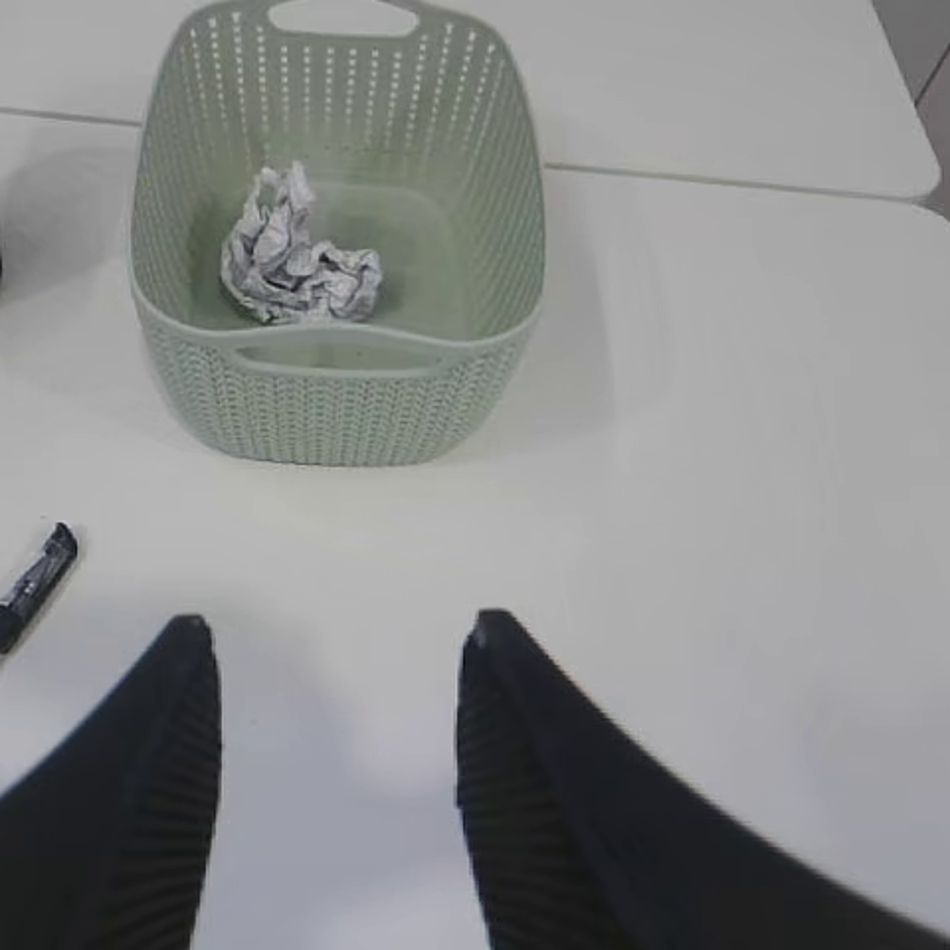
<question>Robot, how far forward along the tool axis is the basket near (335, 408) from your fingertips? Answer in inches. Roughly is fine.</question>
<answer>about 9 inches</answer>
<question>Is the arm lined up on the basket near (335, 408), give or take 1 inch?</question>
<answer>nope</answer>
